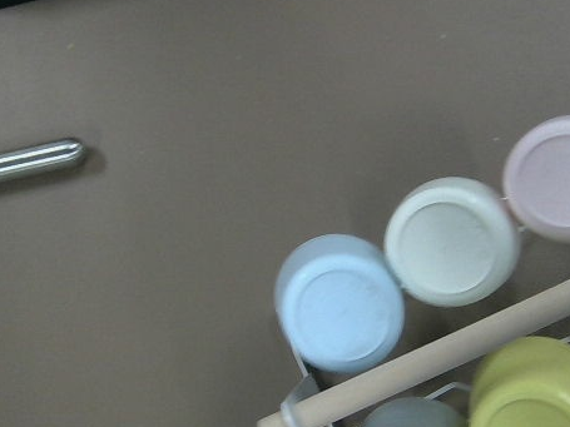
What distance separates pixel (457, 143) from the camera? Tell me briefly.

It's 43.8 cm away.

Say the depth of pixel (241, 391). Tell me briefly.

Depth: 42.1 cm.

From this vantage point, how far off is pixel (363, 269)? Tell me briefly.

It's 27.0 cm away.

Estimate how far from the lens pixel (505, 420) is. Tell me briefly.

24.8 cm.

